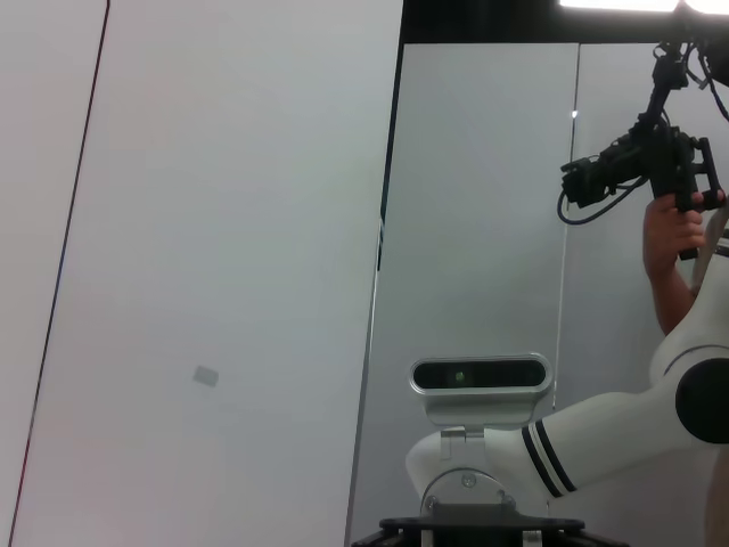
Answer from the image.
Please report the distance between the lens and point 297,97.
approx. 0.986 meters
How far is point 309,520 from me, looking through this camera?
approx. 0.879 meters
the depth at point 136,438?
approx. 0.866 meters
How much is the distance from point 376,185 to point 607,494?
approx. 0.579 meters
What's the camera's distance to point 173,143?
approx. 0.944 meters
